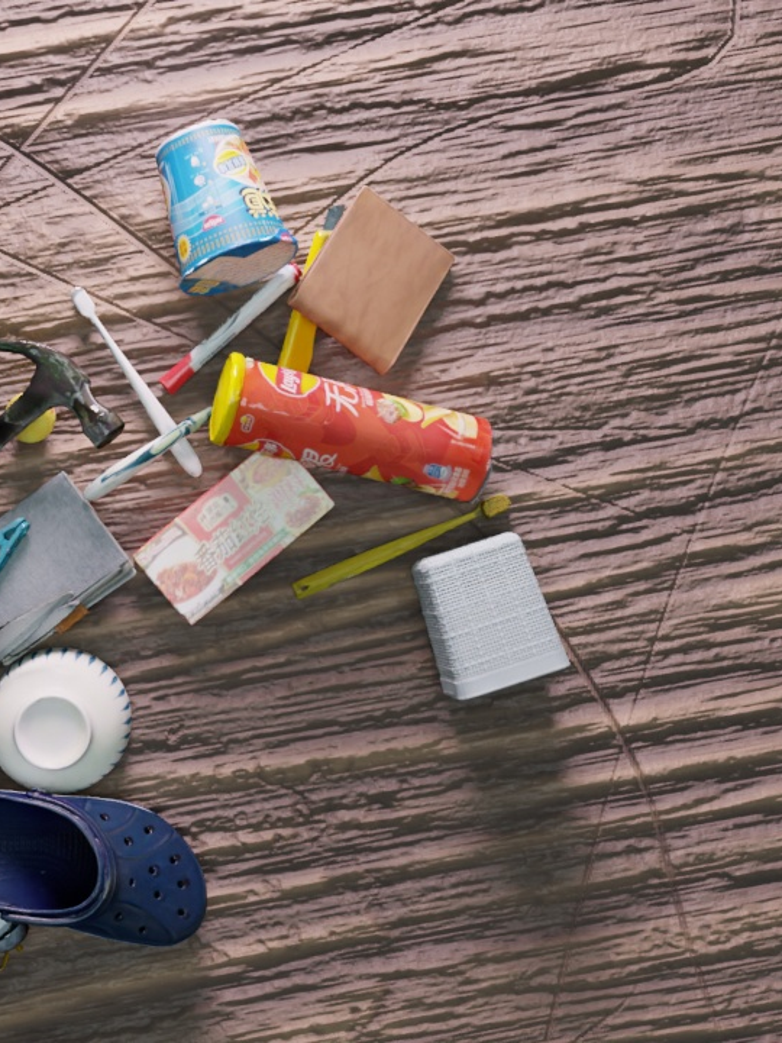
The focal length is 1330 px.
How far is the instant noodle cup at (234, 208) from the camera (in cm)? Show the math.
Opposite edges: (173, 135), (249, 285)
True size across the line of sight ≈ 13.1 cm
Size in pixels = √((249 − 173)² + (285 − 135)²) = 168 px
Distance from the camera = focal length × true size ÷ size in pixels = 1330 × 13.1 ÷ 168 = 103.7 cm
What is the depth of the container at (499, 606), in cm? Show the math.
Opposite edges: (462, 546), (509, 686)
True size across the line of sight ≈ 11.6 cm
Size in pixels = √((509 − 462)² + (686 − 546)²) = 148 px
Distance from the camera = focal length × true size ÷ size in pixels = 1330 × 11.6 ÷ 148 = 104.2 cm
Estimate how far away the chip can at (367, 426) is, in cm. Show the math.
Opposite edges: (215, 395), (489, 468)
True size across the line of sight ≈ 22.0 cm
Size in pixels = √((489 − 215)² + (468 − 395)²) = 284 px
Distance from the camera = focal length × true size ÷ size in pixels = 1330 × 22.0 ÷ 284 = 103.0 cm
